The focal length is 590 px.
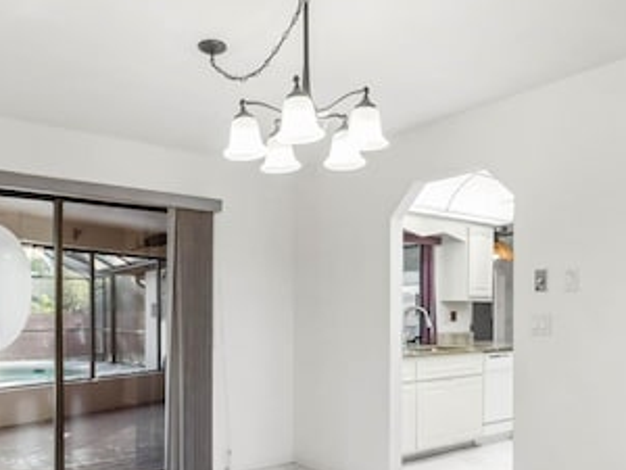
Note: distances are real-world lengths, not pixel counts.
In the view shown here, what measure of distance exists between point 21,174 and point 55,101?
55 cm

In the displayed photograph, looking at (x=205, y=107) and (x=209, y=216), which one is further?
(x=209, y=216)

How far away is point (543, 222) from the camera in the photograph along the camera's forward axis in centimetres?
333

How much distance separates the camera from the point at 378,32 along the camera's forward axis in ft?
8.98

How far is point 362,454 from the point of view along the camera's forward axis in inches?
166

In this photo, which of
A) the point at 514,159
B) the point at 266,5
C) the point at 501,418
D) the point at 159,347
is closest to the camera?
the point at 266,5

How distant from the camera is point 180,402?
4.11 meters

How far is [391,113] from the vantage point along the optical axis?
3.80m

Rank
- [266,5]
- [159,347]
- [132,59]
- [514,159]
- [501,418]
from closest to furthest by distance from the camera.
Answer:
[266,5]
[132,59]
[514,159]
[159,347]
[501,418]

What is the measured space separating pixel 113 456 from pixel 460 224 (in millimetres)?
4161

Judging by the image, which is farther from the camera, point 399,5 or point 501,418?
point 501,418

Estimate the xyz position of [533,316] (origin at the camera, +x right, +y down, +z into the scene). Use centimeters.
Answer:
(119, 46, 330)

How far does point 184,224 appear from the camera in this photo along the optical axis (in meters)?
4.31

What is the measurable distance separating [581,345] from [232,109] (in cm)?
236

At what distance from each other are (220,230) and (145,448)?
179 centimetres

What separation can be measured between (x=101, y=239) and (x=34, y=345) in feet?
2.98

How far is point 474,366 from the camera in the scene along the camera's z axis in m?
5.30

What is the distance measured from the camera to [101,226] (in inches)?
167

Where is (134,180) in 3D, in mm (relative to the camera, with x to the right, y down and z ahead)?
(-1292, -375, 4198)

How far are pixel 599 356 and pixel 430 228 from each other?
10.8ft

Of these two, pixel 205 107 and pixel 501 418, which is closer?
pixel 205 107

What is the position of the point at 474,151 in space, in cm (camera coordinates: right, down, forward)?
(96, -48, 373)

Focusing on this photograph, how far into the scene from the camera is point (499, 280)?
6.86m
